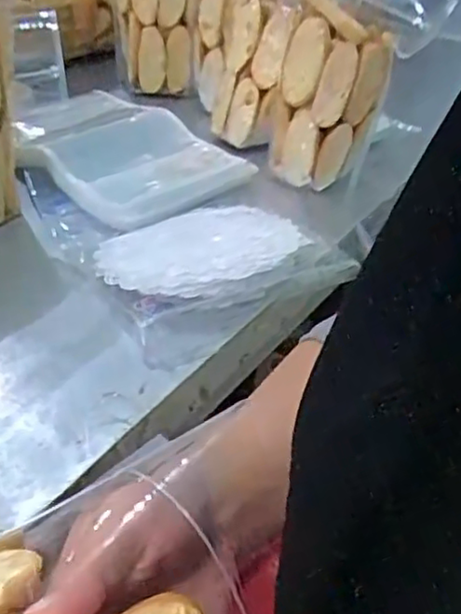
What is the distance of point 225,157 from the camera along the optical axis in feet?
2.568

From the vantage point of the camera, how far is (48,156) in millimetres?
740

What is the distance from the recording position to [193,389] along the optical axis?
549 mm

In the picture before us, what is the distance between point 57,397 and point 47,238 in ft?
0.764

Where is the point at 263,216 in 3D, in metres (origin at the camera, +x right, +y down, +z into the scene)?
(0.034, -0.095, 0.710)

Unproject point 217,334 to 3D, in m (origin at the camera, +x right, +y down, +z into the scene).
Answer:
(-0.012, 0.024, 0.569)

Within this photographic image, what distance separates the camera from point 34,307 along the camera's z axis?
572mm

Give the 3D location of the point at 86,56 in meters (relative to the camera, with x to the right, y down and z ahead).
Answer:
(-0.233, -0.399, 1.067)

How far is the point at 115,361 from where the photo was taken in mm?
526

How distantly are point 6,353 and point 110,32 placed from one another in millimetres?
710

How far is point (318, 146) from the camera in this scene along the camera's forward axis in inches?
30.72

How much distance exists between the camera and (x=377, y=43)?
2.348 feet

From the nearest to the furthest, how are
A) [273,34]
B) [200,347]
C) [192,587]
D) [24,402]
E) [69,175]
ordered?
1. [192,587]
2. [24,402]
3. [200,347]
4. [69,175]
5. [273,34]

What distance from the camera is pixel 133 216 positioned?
675 mm

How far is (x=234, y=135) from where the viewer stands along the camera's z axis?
0.874 metres

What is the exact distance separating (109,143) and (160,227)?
180mm

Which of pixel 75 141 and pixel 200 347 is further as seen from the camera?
pixel 75 141

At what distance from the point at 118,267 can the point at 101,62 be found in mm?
626

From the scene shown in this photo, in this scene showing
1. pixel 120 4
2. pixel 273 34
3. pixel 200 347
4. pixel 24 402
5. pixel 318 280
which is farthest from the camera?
pixel 120 4

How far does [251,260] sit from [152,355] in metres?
0.143

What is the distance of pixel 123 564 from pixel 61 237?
0.495 meters

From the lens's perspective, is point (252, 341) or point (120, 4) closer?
point (252, 341)
